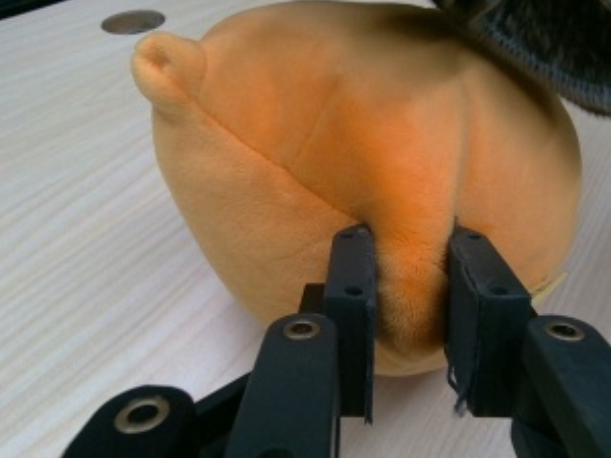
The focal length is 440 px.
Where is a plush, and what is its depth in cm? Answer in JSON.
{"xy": [343, 121], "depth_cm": 11.1}
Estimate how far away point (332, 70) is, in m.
0.113
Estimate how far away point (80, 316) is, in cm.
17.5
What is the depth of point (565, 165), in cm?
12.9
